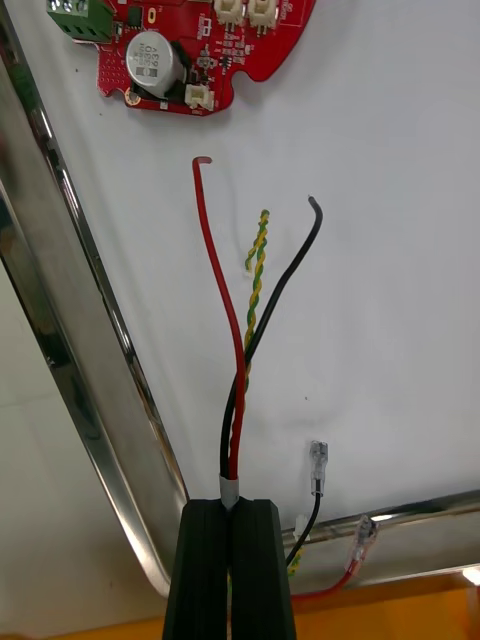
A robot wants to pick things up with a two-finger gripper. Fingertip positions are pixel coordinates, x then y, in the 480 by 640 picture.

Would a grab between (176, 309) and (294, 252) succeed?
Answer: No

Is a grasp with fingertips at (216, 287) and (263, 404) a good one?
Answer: Yes

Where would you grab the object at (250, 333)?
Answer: [[176, 362], [292, 309]]

